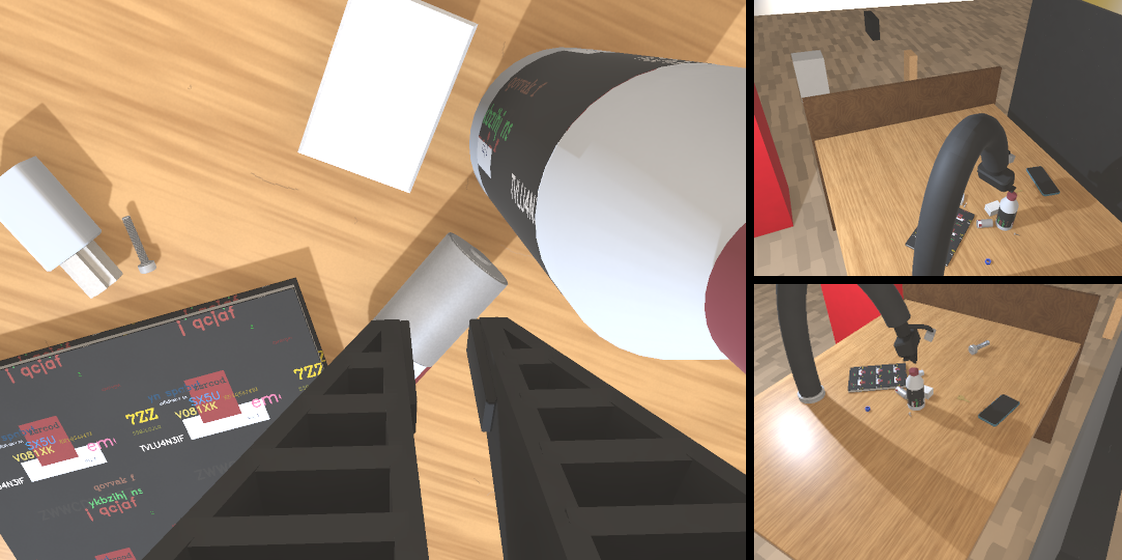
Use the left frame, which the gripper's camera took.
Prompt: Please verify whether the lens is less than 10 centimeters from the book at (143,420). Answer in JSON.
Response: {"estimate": false}

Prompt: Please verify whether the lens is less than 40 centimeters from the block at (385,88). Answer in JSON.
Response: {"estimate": true}

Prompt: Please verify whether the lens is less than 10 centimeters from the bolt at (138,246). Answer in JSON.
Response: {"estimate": false}

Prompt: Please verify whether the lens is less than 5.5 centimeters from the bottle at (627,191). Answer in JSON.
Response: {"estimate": false}

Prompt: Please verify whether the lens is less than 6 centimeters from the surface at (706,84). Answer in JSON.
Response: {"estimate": false}

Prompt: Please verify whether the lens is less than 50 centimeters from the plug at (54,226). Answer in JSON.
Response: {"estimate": true}

